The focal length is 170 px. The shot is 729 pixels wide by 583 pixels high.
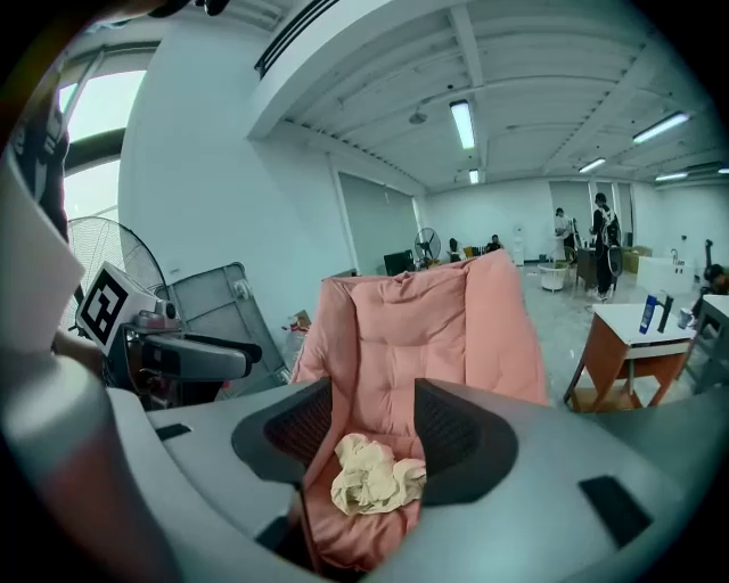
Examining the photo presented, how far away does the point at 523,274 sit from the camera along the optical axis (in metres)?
3.390

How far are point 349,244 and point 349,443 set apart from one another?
2.324m

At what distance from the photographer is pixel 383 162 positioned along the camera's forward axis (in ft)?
9.903

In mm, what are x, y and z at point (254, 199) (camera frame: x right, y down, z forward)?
(-1087, -881, 1355)

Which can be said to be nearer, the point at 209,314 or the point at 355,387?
the point at 355,387

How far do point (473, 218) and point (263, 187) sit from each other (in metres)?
5.190

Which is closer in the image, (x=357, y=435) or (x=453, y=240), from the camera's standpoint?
(x=357, y=435)

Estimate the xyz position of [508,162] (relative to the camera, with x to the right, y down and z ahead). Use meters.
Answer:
(3.337, -3.095, 2.827)

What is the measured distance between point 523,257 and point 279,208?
5.935 meters

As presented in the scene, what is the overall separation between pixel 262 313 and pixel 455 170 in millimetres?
5209

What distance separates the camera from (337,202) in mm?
2242

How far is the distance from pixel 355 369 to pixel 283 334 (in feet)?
3.936

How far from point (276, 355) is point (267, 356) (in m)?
0.080

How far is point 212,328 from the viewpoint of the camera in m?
0.948

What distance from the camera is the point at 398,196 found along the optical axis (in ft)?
12.829

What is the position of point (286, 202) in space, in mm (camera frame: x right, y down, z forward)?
(-883, -969, 1632)

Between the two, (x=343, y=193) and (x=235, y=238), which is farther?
(x=343, y=193)

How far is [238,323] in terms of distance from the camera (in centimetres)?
110.1

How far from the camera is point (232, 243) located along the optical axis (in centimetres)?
123.3

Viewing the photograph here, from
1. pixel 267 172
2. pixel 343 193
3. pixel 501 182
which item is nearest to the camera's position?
pixel 267 172

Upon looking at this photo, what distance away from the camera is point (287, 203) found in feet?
5.407

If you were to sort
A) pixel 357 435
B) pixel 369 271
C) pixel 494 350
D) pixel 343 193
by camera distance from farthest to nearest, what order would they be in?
1. pixel 369 271
2. pixel 343 193
3. pixel 357 435
4. pixel 494 350

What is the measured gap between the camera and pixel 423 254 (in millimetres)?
3961
